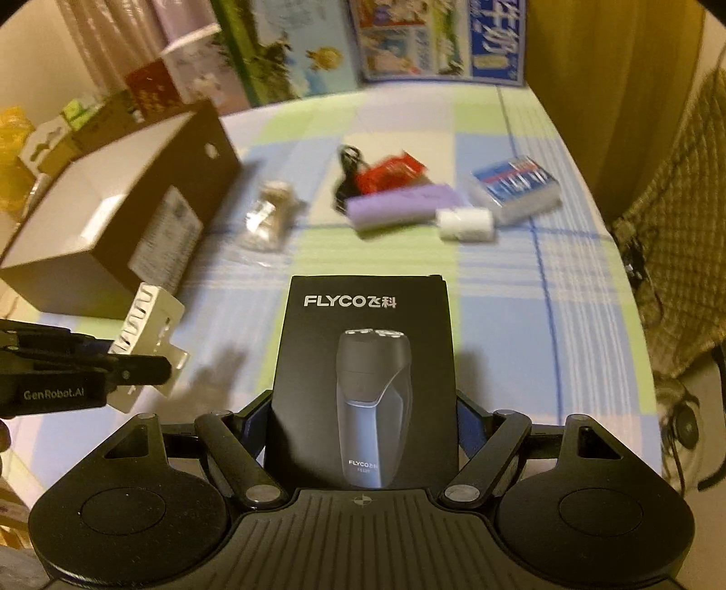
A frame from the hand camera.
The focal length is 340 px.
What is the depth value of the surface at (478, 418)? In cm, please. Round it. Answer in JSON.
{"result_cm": 11}
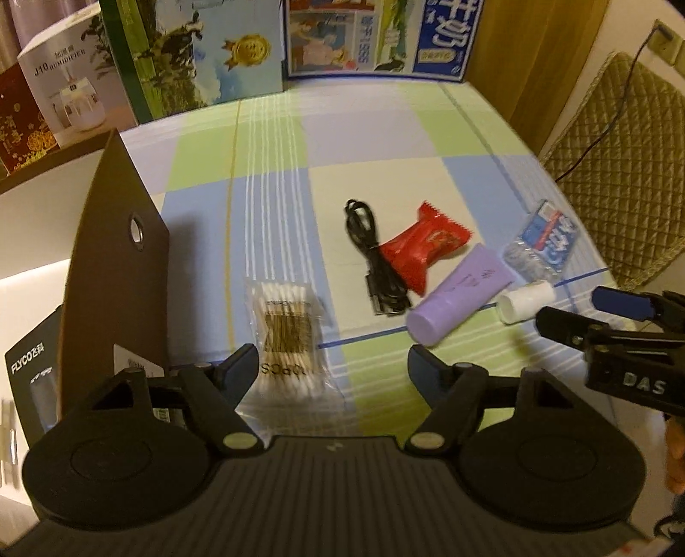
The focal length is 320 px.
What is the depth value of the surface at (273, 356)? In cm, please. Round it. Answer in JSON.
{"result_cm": 19}
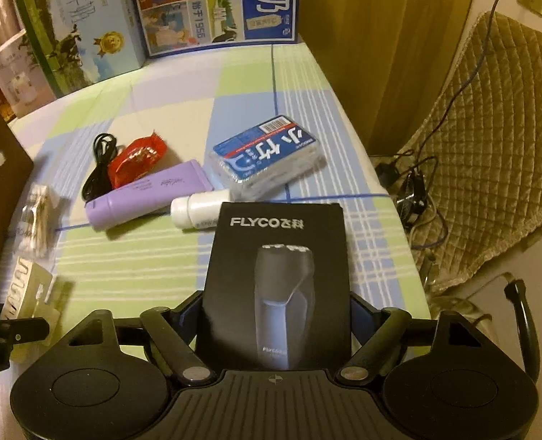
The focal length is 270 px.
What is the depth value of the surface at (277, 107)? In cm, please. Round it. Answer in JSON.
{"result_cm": 30}
